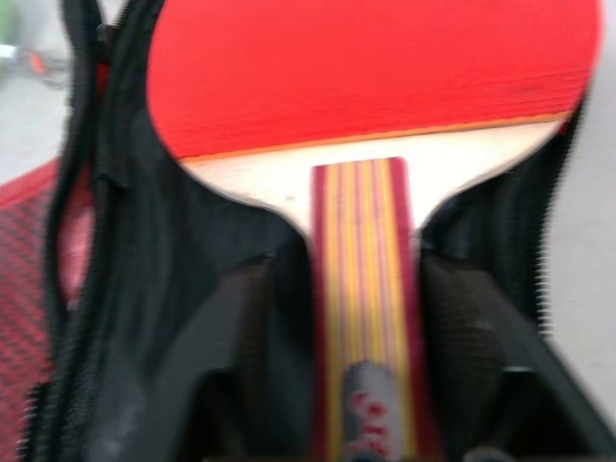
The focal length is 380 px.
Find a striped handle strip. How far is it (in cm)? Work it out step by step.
Location: (372, 413)
Endpoints: (316, 317), (417, 306)
Apparent span = sqrt((417 - 316)^2 + (317 - 306)^2) = 102 px
Real span: about 2.2 cm
Distance from the camera = focal length * real span / apparent span = 380 * 2.2 / 102 = 8.2 cm
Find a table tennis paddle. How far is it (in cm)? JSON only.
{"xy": [268, 90], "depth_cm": 12.2}
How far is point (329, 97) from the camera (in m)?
0.116
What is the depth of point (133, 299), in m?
0.126
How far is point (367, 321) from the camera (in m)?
0.084
